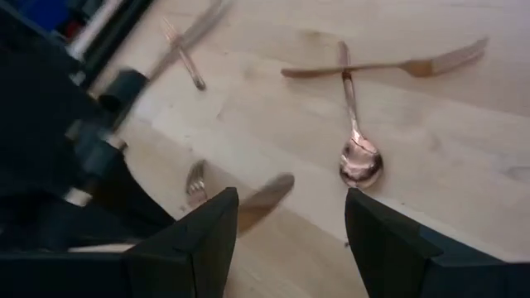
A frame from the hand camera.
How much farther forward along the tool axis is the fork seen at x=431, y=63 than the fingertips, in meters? 0.15 meters more.
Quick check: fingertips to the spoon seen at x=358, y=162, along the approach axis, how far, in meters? Looks like 0.11 meters.
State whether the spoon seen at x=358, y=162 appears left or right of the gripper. Hmm, right.
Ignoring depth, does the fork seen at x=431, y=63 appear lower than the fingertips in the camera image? No.
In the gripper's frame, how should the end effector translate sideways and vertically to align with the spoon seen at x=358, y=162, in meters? It's 0.07 meters right and 0.03 meters down.
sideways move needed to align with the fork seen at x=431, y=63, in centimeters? 13 centimeters right.
